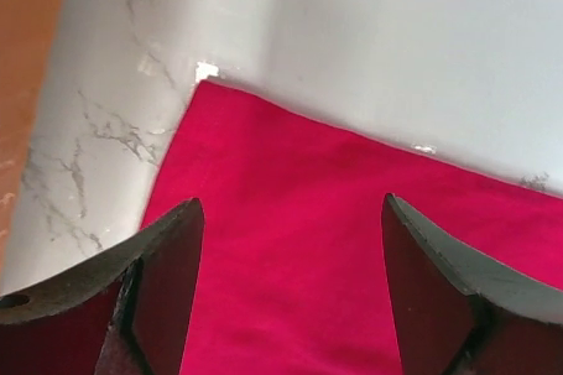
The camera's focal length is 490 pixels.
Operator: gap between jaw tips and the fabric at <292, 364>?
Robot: 125 millimeters
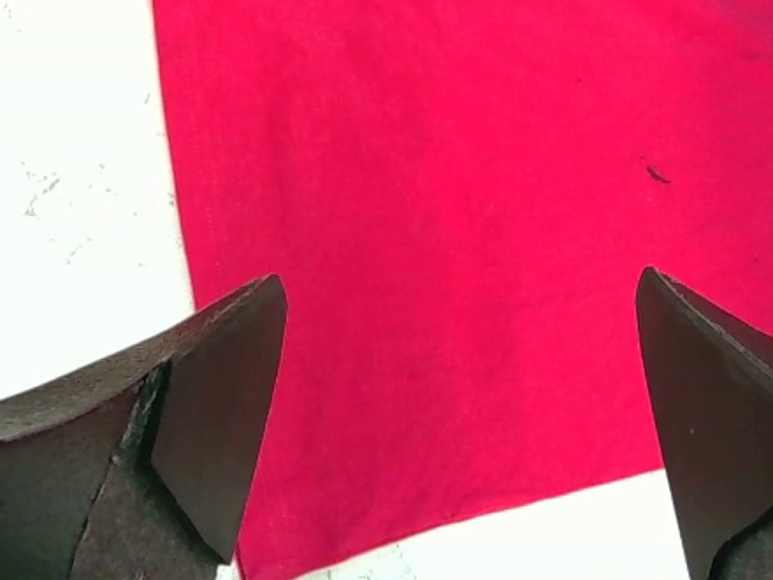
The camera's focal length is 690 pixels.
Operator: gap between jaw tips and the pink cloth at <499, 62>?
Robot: 288 millimeters
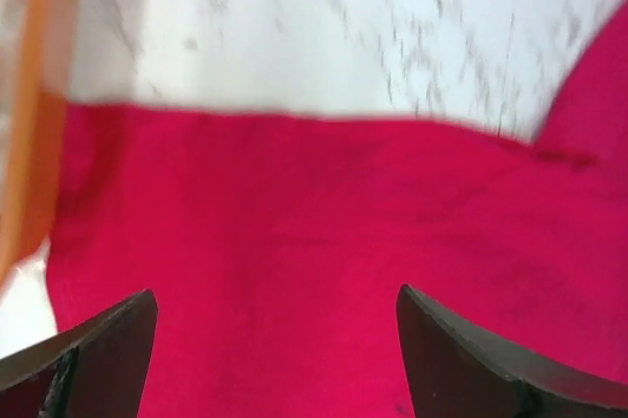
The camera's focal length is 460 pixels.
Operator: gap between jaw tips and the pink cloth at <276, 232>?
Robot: 247 millimeters
